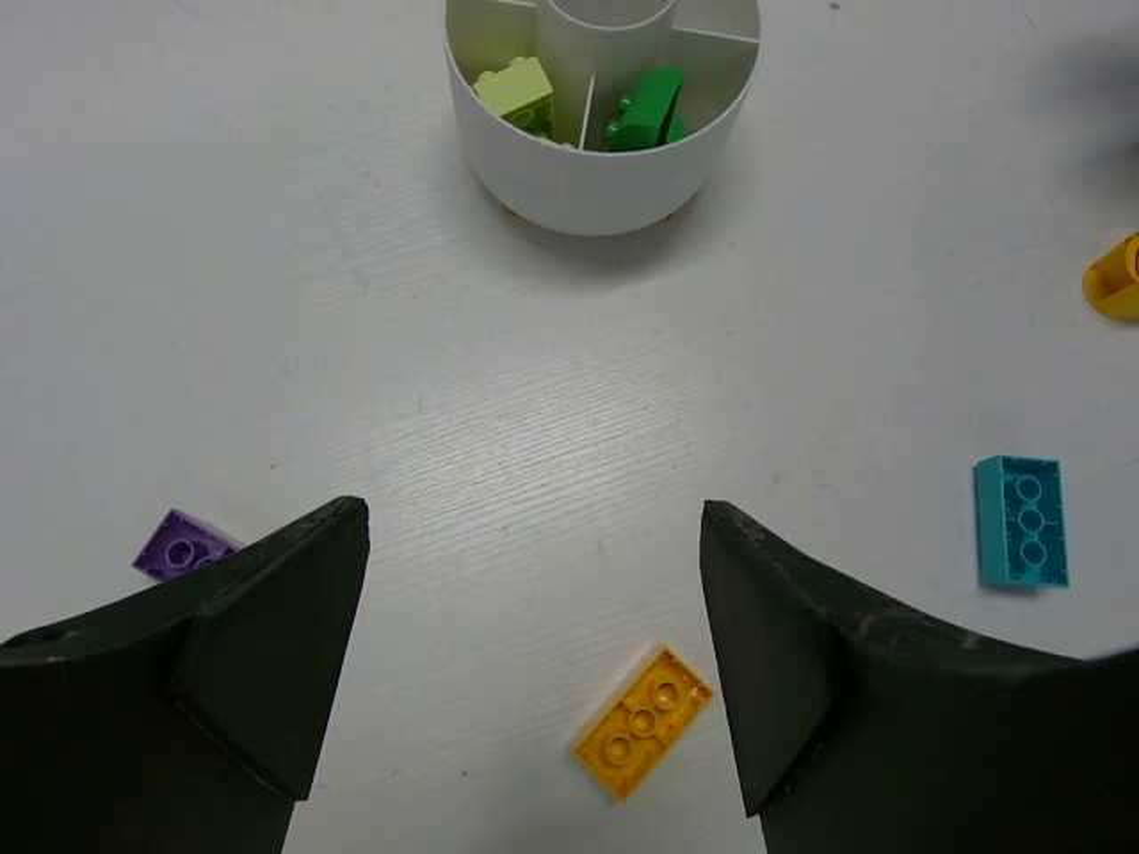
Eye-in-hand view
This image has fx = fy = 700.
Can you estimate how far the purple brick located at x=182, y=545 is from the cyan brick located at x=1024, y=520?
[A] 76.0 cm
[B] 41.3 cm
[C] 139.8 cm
[B] 41.3 cm
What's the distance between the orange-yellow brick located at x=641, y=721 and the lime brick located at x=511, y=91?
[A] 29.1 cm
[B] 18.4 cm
[A] 29.1 cm
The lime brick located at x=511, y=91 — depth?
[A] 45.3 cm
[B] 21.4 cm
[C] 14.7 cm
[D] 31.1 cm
[D] 31.1 cm
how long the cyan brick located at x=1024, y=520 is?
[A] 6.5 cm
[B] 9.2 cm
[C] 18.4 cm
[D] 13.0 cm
[A] 6.5 cm
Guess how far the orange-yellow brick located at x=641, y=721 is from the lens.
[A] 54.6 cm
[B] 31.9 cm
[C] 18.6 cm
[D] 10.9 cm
[B] 31.9 cm
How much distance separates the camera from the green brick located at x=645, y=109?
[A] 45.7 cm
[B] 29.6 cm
[B] 29.6 cm
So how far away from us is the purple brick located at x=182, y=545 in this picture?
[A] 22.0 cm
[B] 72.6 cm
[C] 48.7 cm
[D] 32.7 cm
[D] 32.7 cm
